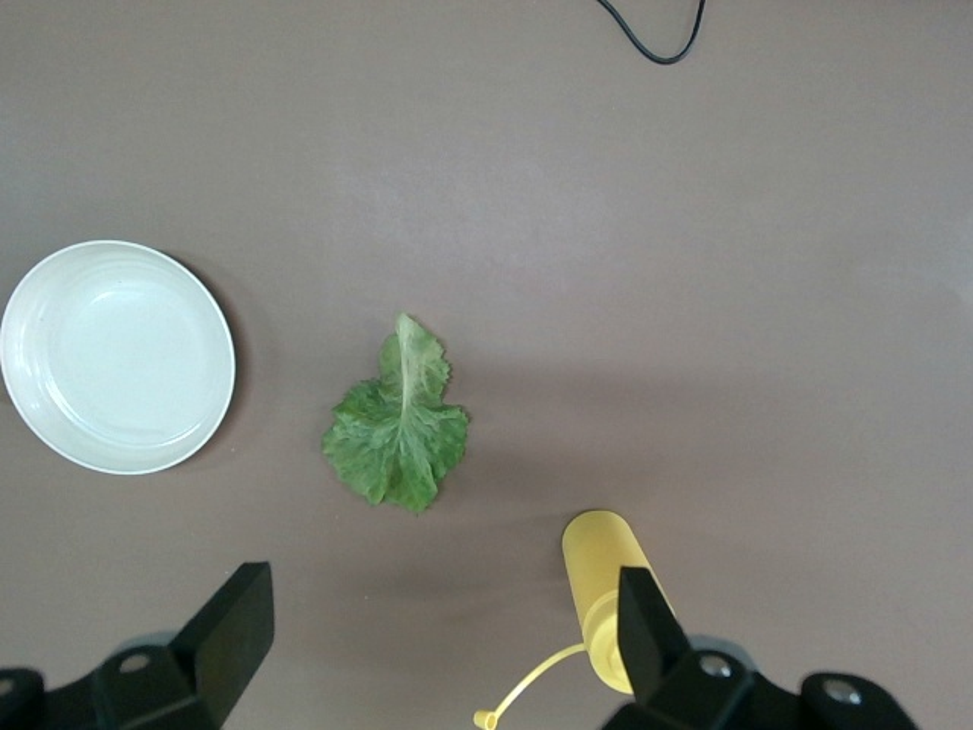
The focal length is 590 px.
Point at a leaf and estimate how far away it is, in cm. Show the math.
Position in the image: (393, 441)
Endpoints: (357, 491), (448, 362)
Span in pixels = sqrt((448 - 357)**2 + (491 - 362)**2) = 158 px
True span ~ 14.1 cm
Depth = focal length * true span / span in pixels = 590 * 14.1 / 158 = 52.7 cm
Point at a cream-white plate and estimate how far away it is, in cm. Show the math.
Position in the image: (119, 365)
Endpoints: (31, 271), (203, 443)
Span in pixels = sqrt((203 - 31)**2 + (443 - 271)**2) = 243 px
True span ~ 19.9 cm
Depth = focal length * true span / span in pixels = 590 * 19.9 / 243 = 48.3 cm
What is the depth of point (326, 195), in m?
0.495
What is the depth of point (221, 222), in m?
0.499
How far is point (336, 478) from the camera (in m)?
0.531
